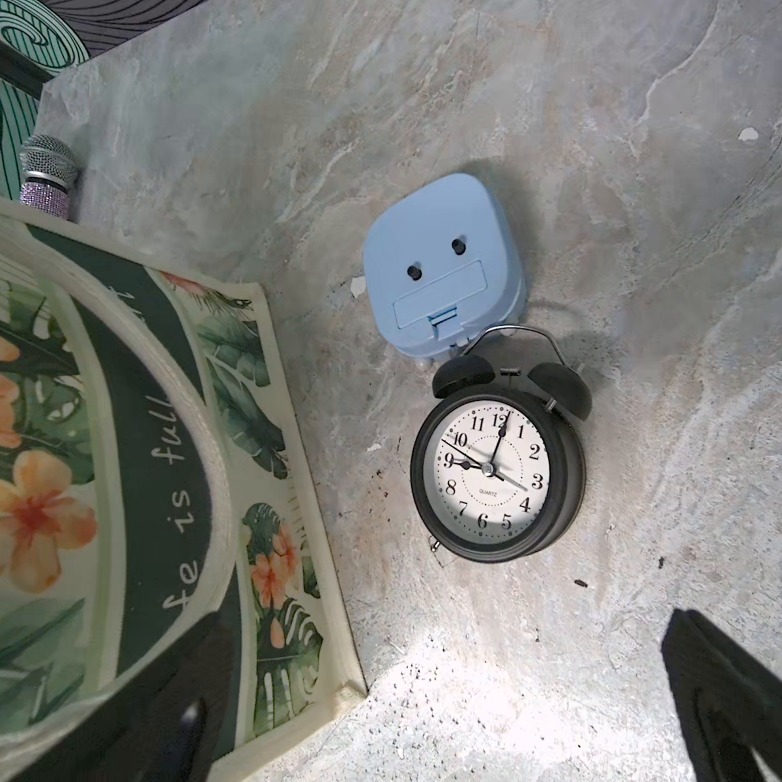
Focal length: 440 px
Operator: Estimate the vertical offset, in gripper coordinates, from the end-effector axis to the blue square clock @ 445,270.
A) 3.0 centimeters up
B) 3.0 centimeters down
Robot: A)
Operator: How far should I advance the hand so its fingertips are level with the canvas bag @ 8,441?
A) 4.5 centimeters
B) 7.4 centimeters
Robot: B)
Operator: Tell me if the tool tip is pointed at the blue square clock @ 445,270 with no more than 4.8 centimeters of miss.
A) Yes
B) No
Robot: A)
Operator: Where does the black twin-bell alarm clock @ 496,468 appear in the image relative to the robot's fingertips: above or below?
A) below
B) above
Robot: B)
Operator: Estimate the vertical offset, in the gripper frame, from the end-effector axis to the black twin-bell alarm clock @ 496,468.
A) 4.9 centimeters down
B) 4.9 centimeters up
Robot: A)
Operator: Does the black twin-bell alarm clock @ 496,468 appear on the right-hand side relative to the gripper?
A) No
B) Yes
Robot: B)
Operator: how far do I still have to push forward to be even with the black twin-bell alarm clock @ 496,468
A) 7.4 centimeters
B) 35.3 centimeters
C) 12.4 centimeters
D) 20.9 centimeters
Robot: C)
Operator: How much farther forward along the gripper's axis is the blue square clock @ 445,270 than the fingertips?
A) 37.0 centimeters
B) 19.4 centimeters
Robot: B)
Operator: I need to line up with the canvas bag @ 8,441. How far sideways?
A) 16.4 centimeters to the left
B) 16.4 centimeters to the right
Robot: A)
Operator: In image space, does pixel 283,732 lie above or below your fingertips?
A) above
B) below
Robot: B)
